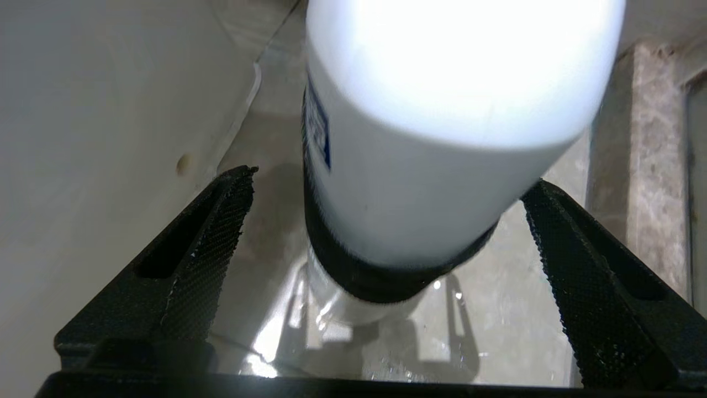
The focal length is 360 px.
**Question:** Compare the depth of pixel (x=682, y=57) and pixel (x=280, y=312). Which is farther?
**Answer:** It would be pixel (x=682, y=57).

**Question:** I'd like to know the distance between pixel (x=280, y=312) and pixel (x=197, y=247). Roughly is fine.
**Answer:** Looks like 18 centimetres.

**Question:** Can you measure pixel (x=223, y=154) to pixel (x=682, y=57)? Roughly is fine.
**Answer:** It comes to 42 centimetres.

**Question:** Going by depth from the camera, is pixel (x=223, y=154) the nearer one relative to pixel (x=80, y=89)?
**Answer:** no

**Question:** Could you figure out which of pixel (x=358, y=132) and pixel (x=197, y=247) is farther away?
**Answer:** It would be pixel (x=197, y=247).

